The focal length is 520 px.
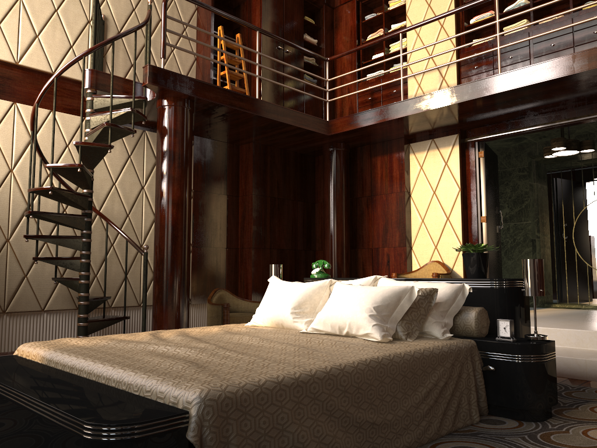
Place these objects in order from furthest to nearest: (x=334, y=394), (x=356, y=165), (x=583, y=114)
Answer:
(x=356, y=165) → (x=583, y=114) → (x=334, y=394)

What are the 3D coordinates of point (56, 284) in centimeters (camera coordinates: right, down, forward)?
(-212, 53, 452)

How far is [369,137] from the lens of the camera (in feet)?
18.9

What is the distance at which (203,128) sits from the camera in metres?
5.40

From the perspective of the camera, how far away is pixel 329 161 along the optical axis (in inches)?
236

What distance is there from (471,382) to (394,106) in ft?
10.8

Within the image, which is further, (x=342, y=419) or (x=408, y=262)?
(x=408, y=262)

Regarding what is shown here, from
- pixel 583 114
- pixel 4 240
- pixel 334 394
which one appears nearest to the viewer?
pixel 334 394

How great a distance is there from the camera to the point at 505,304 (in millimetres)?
2736

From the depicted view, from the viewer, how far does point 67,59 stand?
4.73 metres

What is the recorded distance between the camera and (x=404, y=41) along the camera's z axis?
6.16 m

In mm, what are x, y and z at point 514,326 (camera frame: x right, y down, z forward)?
(1140, 540, 2729)

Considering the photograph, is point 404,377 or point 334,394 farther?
point 404,377

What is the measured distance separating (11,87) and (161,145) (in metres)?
1.41

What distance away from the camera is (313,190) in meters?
6.63

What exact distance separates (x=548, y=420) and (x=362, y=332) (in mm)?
960

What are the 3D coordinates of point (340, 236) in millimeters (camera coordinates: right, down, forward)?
(476, 143, 5901)

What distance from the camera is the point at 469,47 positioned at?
5.46 meters

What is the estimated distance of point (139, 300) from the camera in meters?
5.07

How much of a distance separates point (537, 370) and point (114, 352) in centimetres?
188

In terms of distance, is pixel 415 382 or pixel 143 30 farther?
pixel 143 30

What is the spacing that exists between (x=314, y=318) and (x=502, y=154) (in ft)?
16.0

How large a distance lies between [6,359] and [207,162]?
378cm
